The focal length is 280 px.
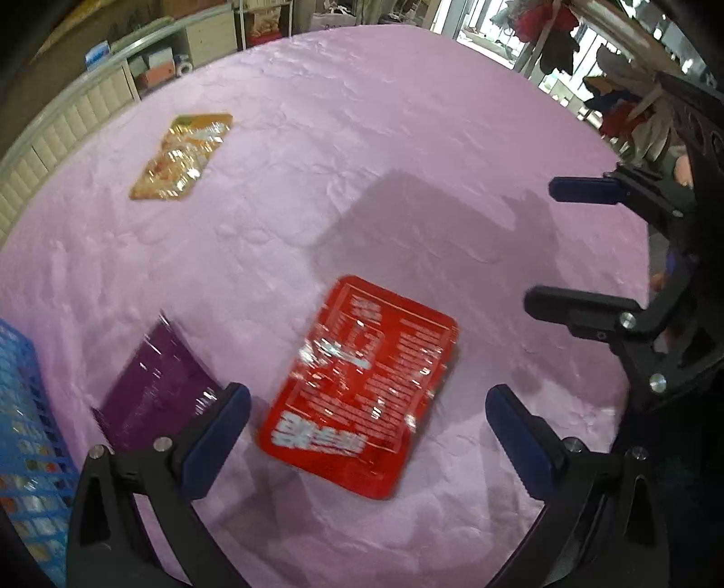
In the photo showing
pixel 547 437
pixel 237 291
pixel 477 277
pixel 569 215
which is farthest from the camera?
pixel 569 215

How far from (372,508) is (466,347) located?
0.096 metres

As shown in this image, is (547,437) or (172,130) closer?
(547,437)

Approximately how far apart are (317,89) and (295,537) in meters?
0.346

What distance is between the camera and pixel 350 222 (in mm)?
157

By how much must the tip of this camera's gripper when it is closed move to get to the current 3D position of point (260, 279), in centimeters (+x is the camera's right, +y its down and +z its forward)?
(-5.6, -4.8, 0.7)

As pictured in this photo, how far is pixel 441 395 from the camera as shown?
0.130 meters

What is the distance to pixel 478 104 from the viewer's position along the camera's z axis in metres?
0.244

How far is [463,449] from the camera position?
0.397 feet

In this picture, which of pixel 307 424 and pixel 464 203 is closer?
pixel 307 424

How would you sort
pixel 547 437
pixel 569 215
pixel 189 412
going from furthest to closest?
pixel 569 215 → pixel 189 412 → pixel 547 437

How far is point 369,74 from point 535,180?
21.4 cm

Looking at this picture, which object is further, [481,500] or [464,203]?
[464,203]

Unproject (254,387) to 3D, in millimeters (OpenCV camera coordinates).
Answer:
(-53, 39, 119)

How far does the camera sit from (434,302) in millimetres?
147

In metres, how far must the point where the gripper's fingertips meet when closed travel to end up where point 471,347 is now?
0.059

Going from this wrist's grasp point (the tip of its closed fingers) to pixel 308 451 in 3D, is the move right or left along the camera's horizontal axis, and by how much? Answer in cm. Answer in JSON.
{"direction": "left", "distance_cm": 2.5}

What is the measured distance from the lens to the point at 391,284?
0.147m

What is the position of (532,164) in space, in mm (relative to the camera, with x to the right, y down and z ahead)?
(166, -139, 215)

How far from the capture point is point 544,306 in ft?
0.326

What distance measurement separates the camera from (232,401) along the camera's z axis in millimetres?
89

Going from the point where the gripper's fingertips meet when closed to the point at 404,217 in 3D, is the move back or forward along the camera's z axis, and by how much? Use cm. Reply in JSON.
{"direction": "forward", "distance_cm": 3.3}

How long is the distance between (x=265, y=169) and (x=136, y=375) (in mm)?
151

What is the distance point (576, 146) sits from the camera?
0.266m

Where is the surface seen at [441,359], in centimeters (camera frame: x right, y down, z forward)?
(3.4, 2.5, 12.2)

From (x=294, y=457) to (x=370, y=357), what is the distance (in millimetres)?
57

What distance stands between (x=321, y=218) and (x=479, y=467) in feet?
0.541
